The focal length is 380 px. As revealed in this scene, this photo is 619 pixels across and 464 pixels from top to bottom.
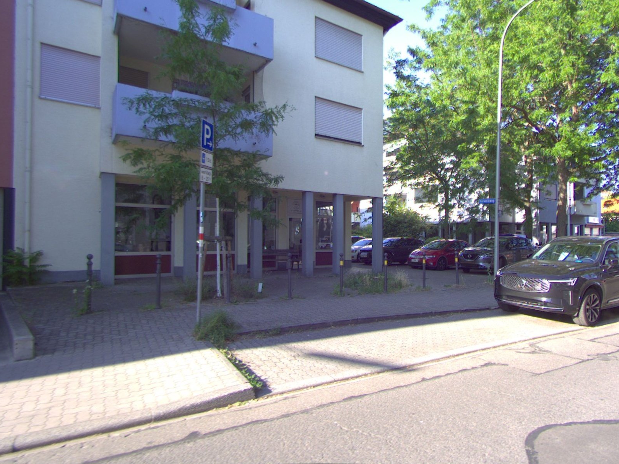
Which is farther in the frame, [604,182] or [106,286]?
[604,182]

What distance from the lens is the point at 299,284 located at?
11.5 m

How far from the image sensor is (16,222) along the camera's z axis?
9880 mm

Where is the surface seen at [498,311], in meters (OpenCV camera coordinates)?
(4.51, 1.81, 8.85)

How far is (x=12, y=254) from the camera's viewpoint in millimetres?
9819

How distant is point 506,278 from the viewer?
26.9 feet

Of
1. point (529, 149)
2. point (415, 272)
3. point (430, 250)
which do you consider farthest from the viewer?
point (430, 250)

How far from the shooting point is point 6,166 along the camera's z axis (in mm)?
9812

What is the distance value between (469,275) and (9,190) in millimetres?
14987

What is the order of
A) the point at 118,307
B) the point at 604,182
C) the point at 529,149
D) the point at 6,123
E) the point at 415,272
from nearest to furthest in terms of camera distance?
the point at 118,307 < the point at 6,123 < the point at 529,149 < the point at 415,272 < the point at 604,182

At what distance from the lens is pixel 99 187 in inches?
394

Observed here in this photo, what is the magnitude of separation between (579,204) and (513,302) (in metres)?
32.1

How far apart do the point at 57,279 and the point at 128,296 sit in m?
2.55

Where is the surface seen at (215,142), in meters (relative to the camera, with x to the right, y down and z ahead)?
(-2.15, -1.97, 8.88)

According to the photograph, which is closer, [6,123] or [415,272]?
[6,123]

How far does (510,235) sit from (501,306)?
2019 cm

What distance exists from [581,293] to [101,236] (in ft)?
36.5

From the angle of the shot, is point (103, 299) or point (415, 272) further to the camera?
point (415, 272)

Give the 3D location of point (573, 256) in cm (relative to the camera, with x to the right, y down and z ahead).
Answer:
(699, 64, 978)

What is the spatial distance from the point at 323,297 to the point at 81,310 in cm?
509

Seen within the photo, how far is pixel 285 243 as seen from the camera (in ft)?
49.8

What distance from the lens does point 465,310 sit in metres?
8.70

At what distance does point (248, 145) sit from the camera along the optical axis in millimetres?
10955
